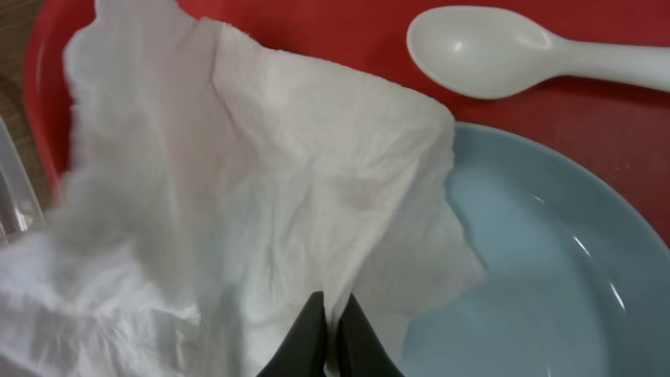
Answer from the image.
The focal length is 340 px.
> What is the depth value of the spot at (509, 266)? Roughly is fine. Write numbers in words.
one hundred twenty-four millimetres
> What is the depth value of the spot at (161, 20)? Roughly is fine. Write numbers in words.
one hundred twenty-nine millimetres
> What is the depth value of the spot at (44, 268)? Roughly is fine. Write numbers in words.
one hundred twenty-four millimetres
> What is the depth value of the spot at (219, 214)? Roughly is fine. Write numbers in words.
one hundred twenty-four millimetres
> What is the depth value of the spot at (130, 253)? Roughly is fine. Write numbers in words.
one hundred twenty-six millimetres
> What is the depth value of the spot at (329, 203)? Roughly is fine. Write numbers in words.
one hundred twenty millimetres
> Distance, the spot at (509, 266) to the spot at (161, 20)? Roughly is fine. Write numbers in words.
one hundred sixty millimetres
